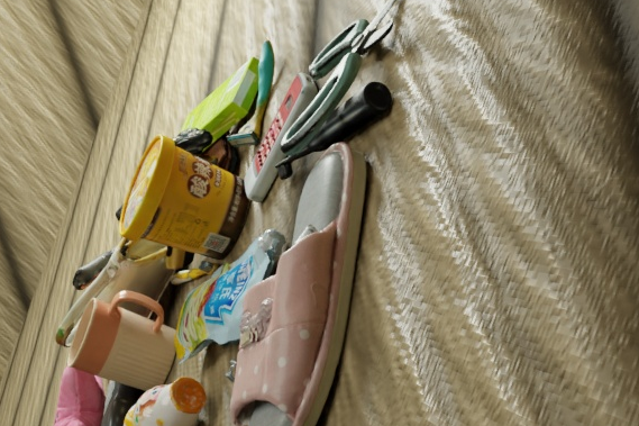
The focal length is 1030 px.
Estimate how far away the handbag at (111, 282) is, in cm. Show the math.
Opposite edges: (55, 333), (172, 273)
Physical span ≈ 16.3 cm
Span in pixels = √((172 − 55)² + (333 − 273)²) = 131 px
Depth = focal length × physical span ÷ span in pixels = 1030 × 16.3 ÷ 131 = 128.2 cm
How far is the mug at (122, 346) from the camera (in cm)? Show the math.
Opposite edges: (78, 324), (175, 357)
Physical span ≈ 11.8 cm
Span in pixels = √((175 − 78)² + (357 − 324)²) = 102 px
Depth = focal length × physical span ÷ span in pixels = 1030 × 11.8 ÷ 102 = 119.2 cm
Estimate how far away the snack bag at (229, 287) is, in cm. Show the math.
Opposite edges: (283, 235), (180, 360)
Physical span ≈ 15.4 cm
Span in pixels = √((283 − 180)² + (360 − 235)²) = 162 px
Depth = focal length × physical span ÷ span in pixels = 1030 × 15.4 ÷ 162 = 97.9 cm
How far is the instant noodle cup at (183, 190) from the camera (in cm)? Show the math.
Opposite edges: (130, 184), (242, 227)
Physical span ≈ 13.1 cm
Span in pixels = √((242 − 130)² + (227 − 184)²) = 120 px
Depth = focal length × physical span ÷ span in pixels = 1030 × 13.1 ÷ 120 = 112.4 cm
